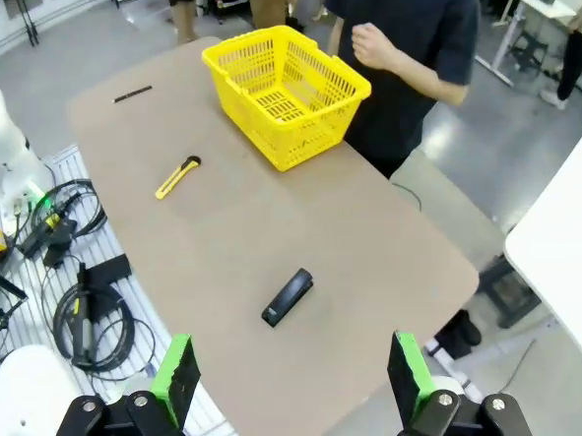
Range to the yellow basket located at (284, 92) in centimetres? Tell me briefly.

98 cm.

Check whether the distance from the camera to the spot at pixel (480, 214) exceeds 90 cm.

Yes.

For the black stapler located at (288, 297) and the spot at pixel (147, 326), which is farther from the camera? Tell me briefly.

The spot at pixel (147, 326) is farther.

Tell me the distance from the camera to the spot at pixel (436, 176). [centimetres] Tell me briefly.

It's 210 cm away.

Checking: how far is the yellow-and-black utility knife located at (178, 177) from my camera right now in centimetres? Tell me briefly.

81 cm.

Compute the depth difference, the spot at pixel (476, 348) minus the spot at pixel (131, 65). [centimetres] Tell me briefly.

I'd say -102 cm.

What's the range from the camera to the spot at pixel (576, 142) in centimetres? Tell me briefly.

About 247 cm.

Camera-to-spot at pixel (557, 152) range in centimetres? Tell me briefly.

Depth: 236 cm.

